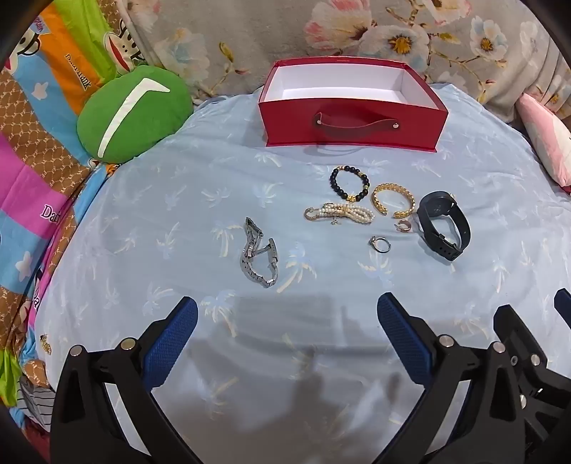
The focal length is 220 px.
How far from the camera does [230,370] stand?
169mm

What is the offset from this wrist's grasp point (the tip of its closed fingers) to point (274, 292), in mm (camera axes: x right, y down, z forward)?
(-11, 26, 83)

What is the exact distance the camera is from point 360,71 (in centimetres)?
41.6

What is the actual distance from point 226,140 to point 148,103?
0.31m

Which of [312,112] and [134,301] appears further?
[312,112]

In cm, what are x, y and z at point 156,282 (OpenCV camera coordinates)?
(-16.1, 6.3, 23.6)

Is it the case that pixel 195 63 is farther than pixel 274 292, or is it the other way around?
pixel 195 63

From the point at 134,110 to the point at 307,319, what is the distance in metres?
0.64

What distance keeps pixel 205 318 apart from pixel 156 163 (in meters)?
0.39

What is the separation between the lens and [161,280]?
0.779ft

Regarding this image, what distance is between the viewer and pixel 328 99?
0.944 ft

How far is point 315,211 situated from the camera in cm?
27.0

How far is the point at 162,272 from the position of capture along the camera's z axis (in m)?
0.24

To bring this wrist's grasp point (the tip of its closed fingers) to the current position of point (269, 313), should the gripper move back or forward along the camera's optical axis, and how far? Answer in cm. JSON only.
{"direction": "forward", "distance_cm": 7.1}

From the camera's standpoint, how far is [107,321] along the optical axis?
203 millimetres

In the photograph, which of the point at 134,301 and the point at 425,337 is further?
the point at 134,301

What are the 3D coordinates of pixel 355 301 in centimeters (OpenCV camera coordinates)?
(6.7, 6.7, 19.6)

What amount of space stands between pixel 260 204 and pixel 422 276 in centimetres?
21.7

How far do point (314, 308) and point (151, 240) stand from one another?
247 millimetres

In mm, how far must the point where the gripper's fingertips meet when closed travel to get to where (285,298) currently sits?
84

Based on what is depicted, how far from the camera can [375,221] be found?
0.821 ft

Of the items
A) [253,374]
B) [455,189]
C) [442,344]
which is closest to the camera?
[442,344]

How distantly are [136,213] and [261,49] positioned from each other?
51.2 cm

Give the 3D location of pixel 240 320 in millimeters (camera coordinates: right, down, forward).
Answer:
(-44, 87, 200)

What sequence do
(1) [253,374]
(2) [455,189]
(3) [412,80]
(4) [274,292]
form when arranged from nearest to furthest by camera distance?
(1) [253,374] → (4) [274,292] → (2) [455,189] → (3) [412,80]

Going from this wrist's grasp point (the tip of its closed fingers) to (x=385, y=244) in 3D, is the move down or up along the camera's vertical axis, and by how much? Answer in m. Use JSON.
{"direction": "up", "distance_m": 0.021}

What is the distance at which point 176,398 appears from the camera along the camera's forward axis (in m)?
0.15
